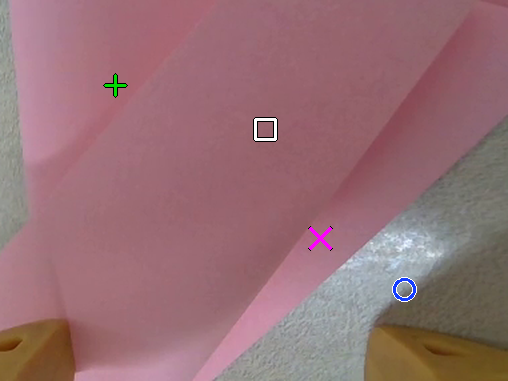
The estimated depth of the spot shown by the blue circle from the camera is 9 cm.
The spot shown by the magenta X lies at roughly 8 cm from the camera.
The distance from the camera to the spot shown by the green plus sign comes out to 8 cm.
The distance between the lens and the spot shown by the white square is 7 cm.
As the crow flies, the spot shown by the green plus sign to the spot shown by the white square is 3 cm.
